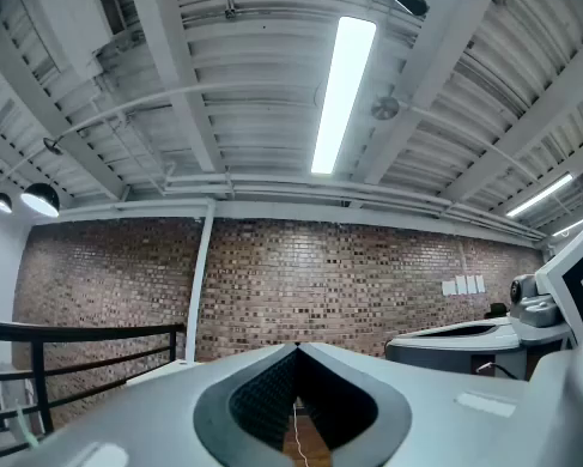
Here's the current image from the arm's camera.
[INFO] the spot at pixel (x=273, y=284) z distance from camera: 2.034 m
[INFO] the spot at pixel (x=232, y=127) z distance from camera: 1.804 m
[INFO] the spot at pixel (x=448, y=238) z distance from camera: 2.541 m
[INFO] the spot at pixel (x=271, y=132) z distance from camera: 1.887 m
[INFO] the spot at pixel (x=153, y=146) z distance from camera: 1.782 m
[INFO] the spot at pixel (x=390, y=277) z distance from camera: 2.163 m
